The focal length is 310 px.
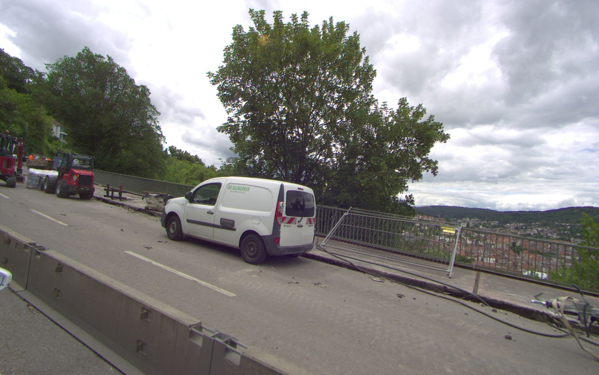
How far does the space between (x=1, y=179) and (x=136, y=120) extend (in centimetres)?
2852

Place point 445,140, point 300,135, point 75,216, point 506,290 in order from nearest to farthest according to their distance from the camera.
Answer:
point 506,290, point 75,216, point 445,140, point 300,135

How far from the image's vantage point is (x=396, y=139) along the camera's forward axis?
44.0 feet

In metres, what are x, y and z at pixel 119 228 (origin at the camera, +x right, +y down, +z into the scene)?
(-5.10, 0.89, 8.65)

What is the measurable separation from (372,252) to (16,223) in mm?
9177

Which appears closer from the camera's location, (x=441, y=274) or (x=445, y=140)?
(x=441, y=274)

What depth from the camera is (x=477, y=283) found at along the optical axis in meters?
7.01

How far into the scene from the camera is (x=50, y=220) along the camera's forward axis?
27.3ft

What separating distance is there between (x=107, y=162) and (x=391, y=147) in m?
34.5

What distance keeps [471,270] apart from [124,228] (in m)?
9.61

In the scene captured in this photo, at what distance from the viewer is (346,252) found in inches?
343

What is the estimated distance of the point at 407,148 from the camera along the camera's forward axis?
12.0m

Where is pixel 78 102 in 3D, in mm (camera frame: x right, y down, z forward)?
(-23896, -9618, 33026)

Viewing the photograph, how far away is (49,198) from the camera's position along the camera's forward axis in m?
13.4

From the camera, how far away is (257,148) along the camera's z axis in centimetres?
1556

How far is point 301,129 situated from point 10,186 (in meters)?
14.6

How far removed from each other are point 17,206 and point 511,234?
14790 mm

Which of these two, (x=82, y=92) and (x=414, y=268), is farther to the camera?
(x=82, y=92)

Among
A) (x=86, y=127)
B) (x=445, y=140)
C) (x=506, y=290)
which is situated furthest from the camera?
(x=86, y=127)

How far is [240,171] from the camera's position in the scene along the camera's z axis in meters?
15.5

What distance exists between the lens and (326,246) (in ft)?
28.9

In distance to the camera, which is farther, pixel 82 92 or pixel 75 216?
pixel 82 92

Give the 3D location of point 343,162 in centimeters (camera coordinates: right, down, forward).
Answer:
(209, -154, 1498)
